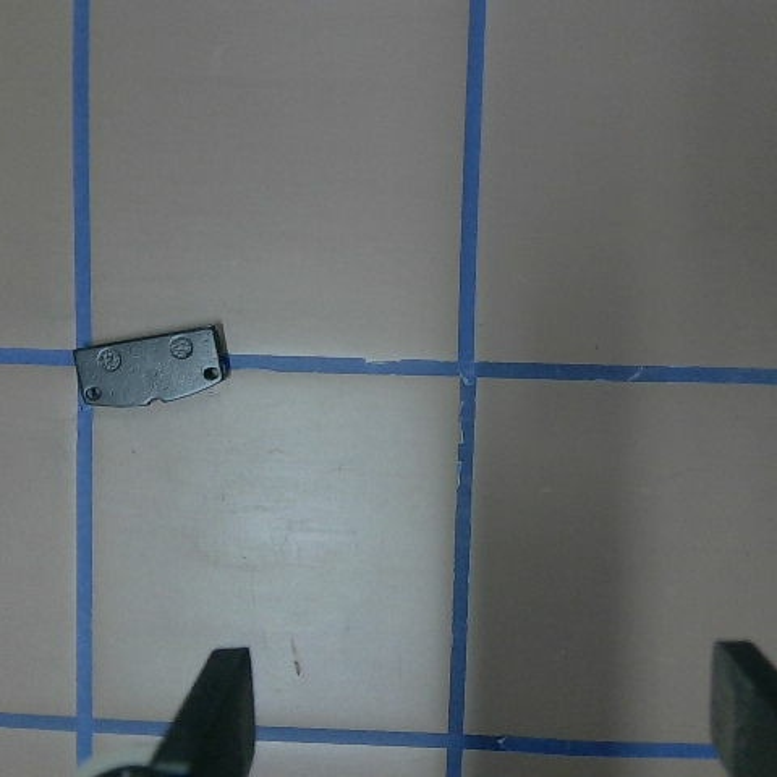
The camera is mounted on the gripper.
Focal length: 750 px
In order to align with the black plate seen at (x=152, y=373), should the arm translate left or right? It's left for the black plate seen at (x=152, y=373).
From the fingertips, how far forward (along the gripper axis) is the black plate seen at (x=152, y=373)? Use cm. I'd say 30.3 cm.
